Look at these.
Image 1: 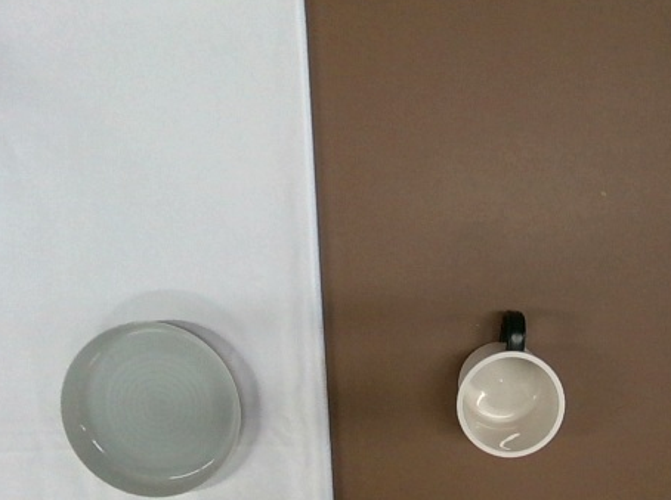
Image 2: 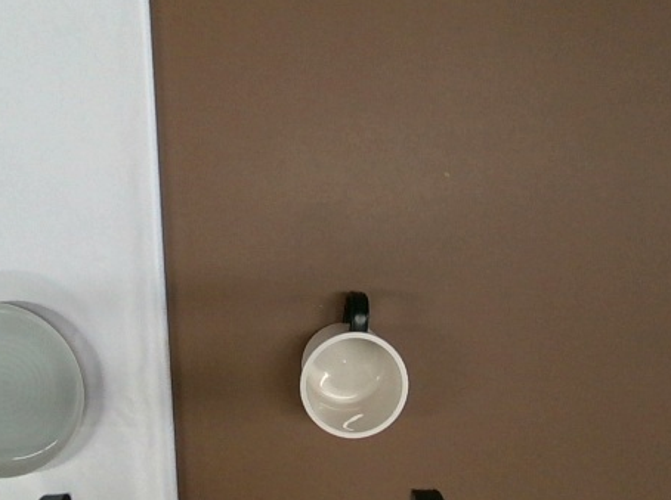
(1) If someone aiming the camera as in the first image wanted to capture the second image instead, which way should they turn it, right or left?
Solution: Right
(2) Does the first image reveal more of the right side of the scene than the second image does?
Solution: No
